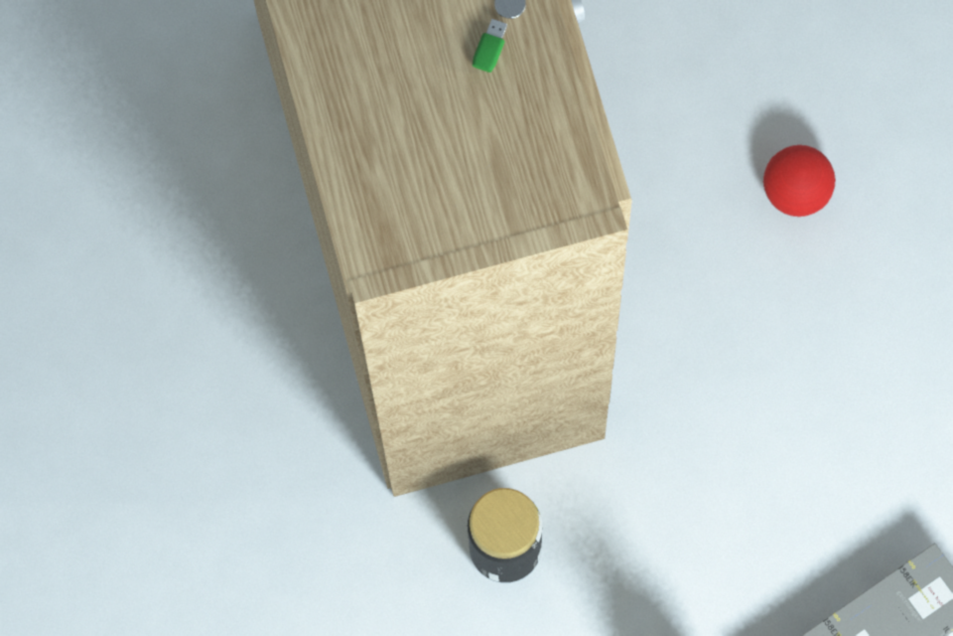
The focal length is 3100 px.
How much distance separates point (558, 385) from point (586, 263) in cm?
34.6

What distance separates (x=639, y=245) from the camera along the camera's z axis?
288.5 centimetres

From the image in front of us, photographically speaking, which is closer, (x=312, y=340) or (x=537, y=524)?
(x=537, y=524)

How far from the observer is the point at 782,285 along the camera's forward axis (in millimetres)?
2873

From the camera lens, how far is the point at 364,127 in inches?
87.49

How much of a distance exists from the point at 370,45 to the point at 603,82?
0.72 m

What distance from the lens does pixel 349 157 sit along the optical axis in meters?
2.22

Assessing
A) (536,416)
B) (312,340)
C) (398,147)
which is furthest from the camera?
(312,340)

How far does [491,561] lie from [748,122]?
0.51 m

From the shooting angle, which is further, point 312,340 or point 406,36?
point 312,340

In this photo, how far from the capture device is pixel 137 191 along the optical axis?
2.91 meters

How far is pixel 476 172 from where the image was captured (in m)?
2.21

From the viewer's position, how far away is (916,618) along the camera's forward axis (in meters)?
2.72

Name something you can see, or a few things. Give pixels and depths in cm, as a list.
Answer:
- USB stick [489,47]: 222.9 cm

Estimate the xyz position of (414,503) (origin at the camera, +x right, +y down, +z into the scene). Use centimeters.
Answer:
(-5.7, 16.9, 282.4)

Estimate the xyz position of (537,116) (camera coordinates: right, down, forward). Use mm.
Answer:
(44, -144, 2222)

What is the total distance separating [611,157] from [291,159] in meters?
0.73

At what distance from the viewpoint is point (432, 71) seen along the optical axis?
7.326 ft
